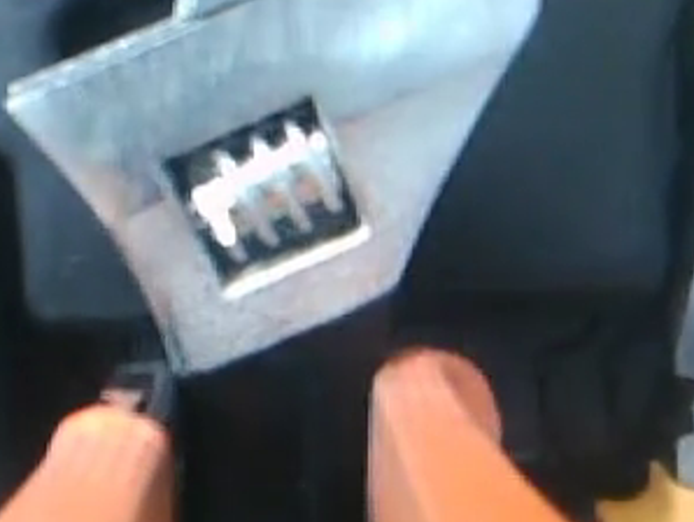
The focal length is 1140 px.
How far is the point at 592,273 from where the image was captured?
11.8 centimetres

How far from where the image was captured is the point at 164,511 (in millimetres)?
104

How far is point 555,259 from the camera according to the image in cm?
11.8

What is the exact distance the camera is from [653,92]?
0.375 feet

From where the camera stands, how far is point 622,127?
115 millimetres

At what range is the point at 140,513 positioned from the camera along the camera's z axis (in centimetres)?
9.1

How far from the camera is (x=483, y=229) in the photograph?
0.117 metres

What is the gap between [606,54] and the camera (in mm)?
113

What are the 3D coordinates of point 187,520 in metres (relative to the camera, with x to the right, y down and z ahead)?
(-0.015, 0.025, 0.113)

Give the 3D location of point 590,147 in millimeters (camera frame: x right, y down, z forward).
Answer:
(24, -11, 115)

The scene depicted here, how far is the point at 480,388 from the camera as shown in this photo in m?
0.116

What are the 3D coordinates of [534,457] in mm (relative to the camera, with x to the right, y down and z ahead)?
(20, 21, 129)
